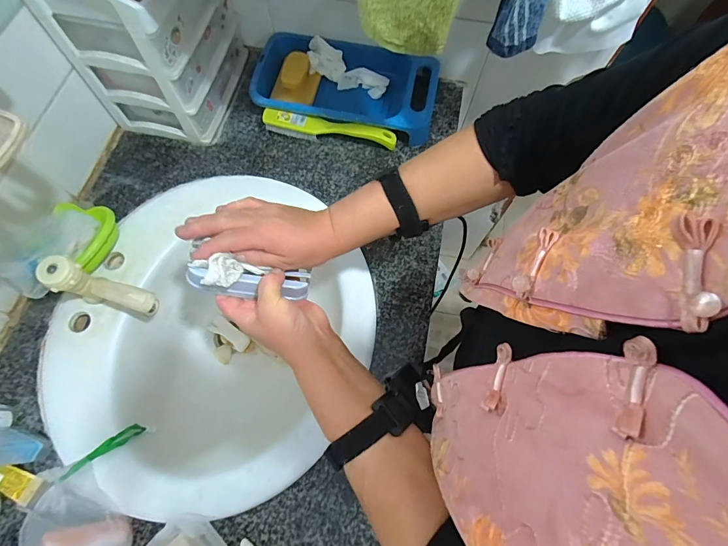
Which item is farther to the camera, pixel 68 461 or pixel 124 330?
pixel 124 330

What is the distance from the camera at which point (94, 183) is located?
2.088 feet

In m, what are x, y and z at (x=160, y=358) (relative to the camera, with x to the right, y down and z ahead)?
(-0.315, 0.132, 0.583)

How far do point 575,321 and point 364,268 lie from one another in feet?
1.293

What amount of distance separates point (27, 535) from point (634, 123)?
67.4cm

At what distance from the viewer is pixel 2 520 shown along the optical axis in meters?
0.456

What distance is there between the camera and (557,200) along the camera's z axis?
0.829 feet

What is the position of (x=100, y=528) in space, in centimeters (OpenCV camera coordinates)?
(-30.4, 29.4, 43.4)

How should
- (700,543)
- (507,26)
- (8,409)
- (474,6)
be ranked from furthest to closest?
(474,6) → (8,409) → (507,26) → (700,543)

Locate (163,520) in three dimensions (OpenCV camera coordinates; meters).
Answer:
(-0.243, 0.300, 0.457)

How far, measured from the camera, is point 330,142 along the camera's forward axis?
67.8 cm

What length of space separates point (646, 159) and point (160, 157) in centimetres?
70.1

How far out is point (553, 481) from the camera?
0.176m

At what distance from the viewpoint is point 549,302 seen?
8.61 inches

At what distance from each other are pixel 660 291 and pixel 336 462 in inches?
11.03

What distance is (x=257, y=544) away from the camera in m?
0.451

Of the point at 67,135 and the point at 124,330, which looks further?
the point at 67,135

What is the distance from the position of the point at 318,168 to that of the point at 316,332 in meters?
0.381

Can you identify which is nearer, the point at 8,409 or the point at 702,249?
the point at 702,249

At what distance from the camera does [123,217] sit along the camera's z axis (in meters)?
0.617

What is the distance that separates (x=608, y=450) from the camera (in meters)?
0.156

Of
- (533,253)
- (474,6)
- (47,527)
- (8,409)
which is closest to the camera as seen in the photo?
(533,253)

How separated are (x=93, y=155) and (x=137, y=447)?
19.87 inches
